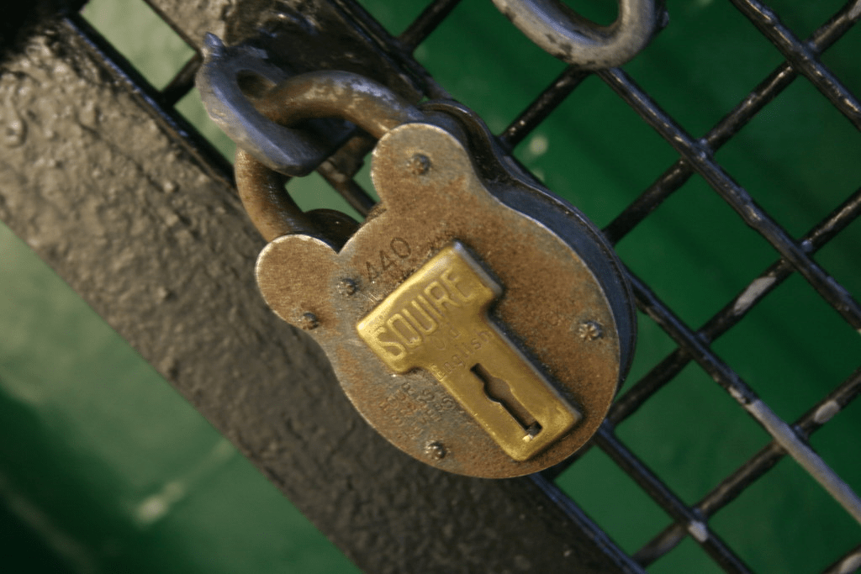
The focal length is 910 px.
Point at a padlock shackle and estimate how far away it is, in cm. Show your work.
Position in the image: (305, 107)
Opposite edges: (248, 213), (365, 77)
Span in the image = √((365 - 248)² + (213 - 77)²) = 179 px
True span ≈ 3.0 cm
Distance = focal length · true span / span in the image = 910 · 3.0 / 179 = 15.3 cm
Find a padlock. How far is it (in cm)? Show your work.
Position in the image: (446, 288)
Opposite edges: (271, 92), (587, 439)
Span in the image = √((587 - 271)² + (439 - 92)²) = 469 px
True span ≈ 8.1 cm
Distance = focal length · true span / span in the image = 910 · 8.1 / 469 = 15.7 cm
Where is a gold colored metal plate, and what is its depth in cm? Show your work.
Position in the image: (468, 353)
Opposite edges: (403, 282), (552, 442)
Span in the image = √((552 - 403)² + (442 - 282)²) = 219 px
True span ≈ 3.8 cm
Distance = focal length · true span / span in the image = 910 · 3.8 / 219 = 15.8 cm
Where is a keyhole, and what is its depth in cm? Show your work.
Position in the image: (507, 401)
Opposite edges: (475, 365), (536, 434)
Span in the image = √((536 - 475)² + (434 - 365)²) = 92 px
True span ≈ 1.6 cm
Distance = focal length · true span / span in the image = 910 · 1.6 / 92 = 15.8 cm
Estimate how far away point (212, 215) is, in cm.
21.0
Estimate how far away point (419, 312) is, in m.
0.154
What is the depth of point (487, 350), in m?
0.157
